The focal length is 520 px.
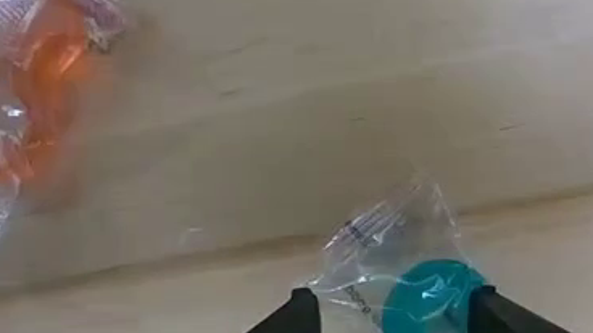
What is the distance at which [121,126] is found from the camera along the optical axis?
0.390 feet

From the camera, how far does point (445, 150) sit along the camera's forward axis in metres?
0.11

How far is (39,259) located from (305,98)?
0.242 feet

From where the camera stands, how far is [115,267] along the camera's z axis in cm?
12.6

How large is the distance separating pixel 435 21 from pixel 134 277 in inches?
3.50

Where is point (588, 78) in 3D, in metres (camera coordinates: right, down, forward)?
(0.061, -0.019, 0.105)

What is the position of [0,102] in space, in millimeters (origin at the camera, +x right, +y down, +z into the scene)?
(-63, -13, 120)

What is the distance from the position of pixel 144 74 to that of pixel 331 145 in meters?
0.04

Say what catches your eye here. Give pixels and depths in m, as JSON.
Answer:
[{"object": "wooden table", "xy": [556, 71], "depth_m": 0.106}, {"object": "small blue candy", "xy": [429, 320], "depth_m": 0.105}]

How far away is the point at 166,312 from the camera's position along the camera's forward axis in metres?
0.13

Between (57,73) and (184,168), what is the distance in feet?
0.11

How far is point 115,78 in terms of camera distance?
0.383 ft

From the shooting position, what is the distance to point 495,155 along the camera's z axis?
110 millimetres

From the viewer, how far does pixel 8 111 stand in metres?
0.12

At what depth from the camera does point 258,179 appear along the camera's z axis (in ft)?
0.39
